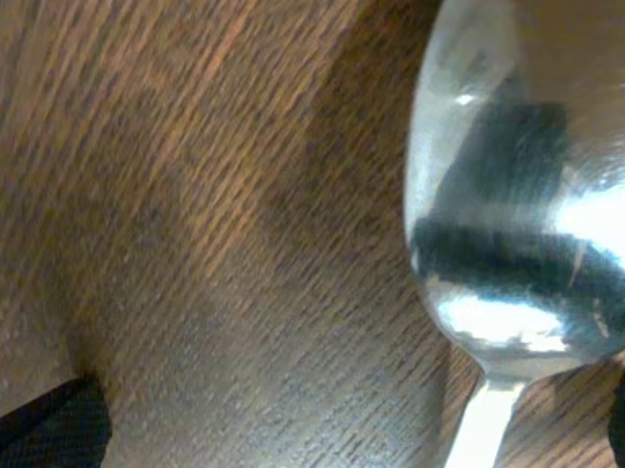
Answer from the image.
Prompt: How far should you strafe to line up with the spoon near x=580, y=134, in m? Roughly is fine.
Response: Close to 0.03 m right.

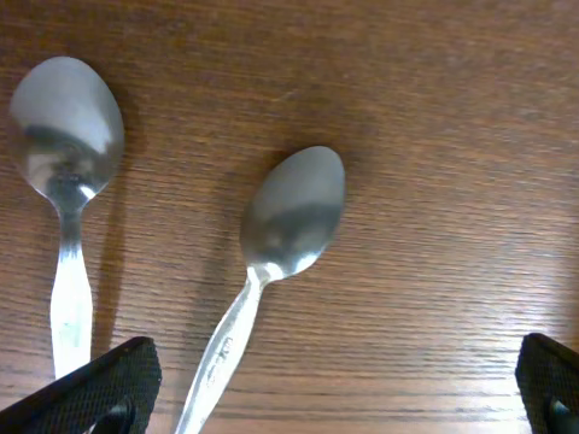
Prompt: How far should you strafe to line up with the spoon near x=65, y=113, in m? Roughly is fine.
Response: Close to 0.08 m left.

